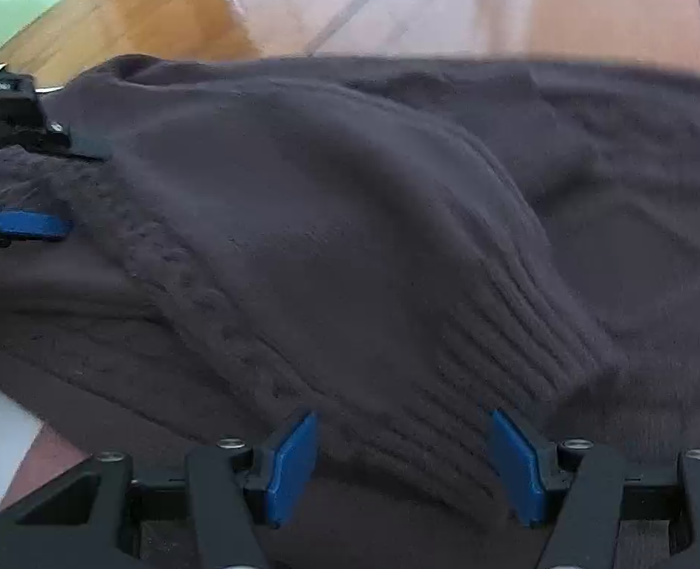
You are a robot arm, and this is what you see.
Of point column 643, row 497 and point column 660, row 352, the one farther from the camera is point column 660, row 352.
Going straight from point column 652, row 507 to point column 300, row 71 covers 38.5 centimetres.
Point column 652, row 507 appears at a camera distance of 8.0 centimetres.
In the real scene, point column 660, row 352 and point column 32, row 453 are separated by 32.1 centimetres, point to point.
The camera sees point column 672, row 245 at a depth of 24.0 centimetres.
Point column 690, row 236 sits 24.0 centimetres from the camera.
Point column 32, row 453 sits 26.3 centimetres from the camera.
Between point column 643, row 497 and point column 690, row 236, the distance is 21.0 centimetres.
